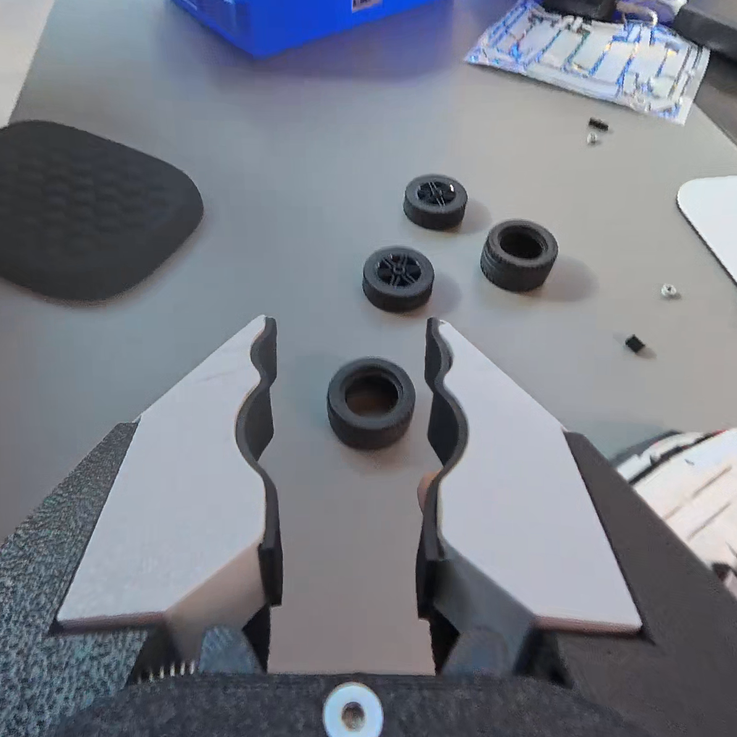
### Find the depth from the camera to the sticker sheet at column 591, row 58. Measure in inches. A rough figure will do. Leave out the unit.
19

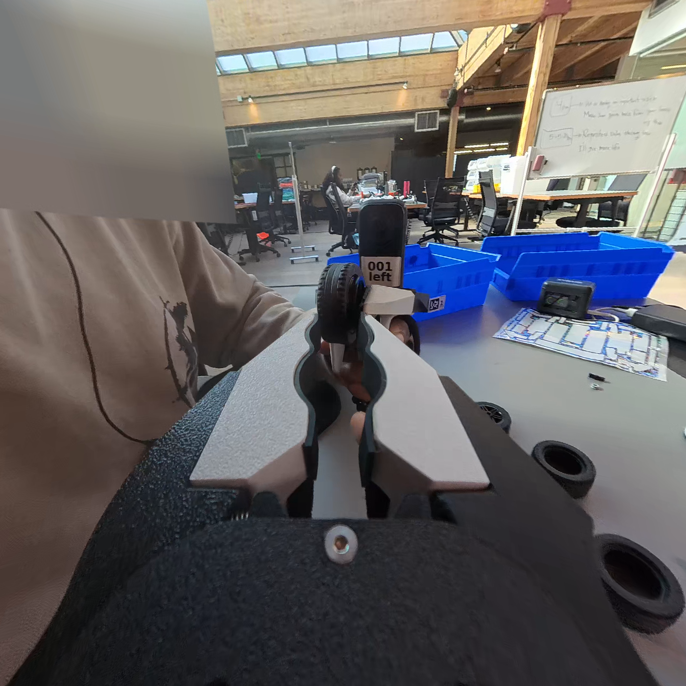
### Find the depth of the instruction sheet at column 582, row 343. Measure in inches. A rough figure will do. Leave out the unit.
17

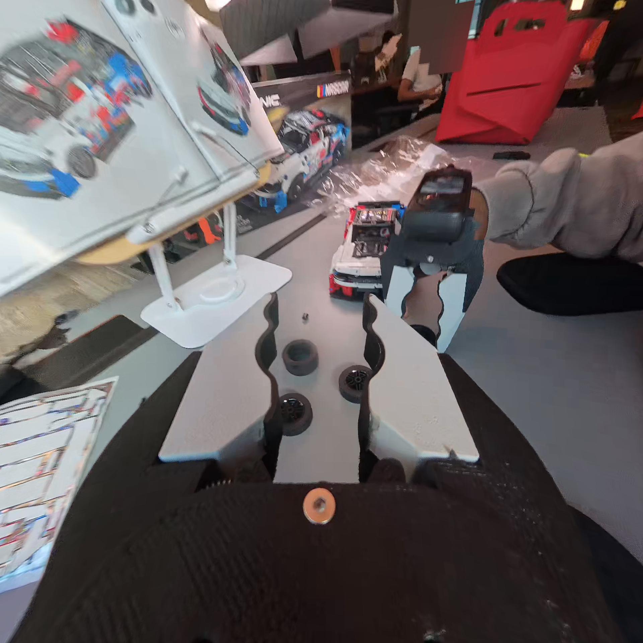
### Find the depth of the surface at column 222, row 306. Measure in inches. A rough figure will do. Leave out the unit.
17

